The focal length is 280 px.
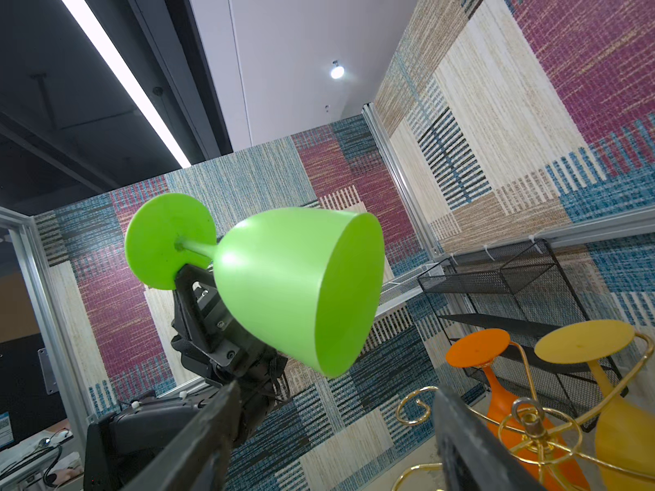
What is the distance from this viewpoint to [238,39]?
5.991ft

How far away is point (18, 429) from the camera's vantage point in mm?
683

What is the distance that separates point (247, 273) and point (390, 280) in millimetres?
768

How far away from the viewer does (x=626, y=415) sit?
23.3 cm

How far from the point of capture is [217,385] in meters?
0.410

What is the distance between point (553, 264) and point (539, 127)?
23.8 cm

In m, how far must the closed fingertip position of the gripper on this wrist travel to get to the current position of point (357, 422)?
0.828

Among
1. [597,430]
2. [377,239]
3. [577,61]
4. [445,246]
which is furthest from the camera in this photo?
[445,246]

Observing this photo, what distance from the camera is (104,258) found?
740 millimetres

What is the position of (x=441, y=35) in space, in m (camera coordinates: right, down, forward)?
(0.249, -0.430, 0.593)

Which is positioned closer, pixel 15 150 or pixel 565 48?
pixel 565 48

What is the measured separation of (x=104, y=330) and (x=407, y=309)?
83.4 cm

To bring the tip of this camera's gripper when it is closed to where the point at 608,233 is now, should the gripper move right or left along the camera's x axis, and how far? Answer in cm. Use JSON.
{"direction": "right", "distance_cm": 42.9}

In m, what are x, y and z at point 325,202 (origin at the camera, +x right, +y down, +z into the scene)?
(-0.006, -0.128, 0.886)

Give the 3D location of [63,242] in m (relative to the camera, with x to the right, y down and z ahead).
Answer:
(-0.675, -0.009, 0.728)

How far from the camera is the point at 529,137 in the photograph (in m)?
0.511

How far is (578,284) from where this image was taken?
21.44 inches

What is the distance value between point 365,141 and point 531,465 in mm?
894

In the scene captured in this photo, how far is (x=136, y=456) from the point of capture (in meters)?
0.442

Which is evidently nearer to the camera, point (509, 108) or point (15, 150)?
point (509, 108)

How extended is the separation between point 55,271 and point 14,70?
2486 mm

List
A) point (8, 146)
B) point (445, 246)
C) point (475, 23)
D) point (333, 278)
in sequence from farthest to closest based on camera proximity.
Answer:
point (8, 146)
point (445, 246)
point (475, 23)
point (333, 278)

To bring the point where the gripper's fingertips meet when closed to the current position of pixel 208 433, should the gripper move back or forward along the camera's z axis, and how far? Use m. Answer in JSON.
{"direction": "back", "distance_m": 0.022}

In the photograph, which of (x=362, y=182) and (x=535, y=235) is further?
(x=362, y=182)

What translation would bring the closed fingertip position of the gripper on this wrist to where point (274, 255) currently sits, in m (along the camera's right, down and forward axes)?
(-0.027, -0.045, 0.039)

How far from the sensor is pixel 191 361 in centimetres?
37.8

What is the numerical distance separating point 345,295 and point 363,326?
32 millimetres
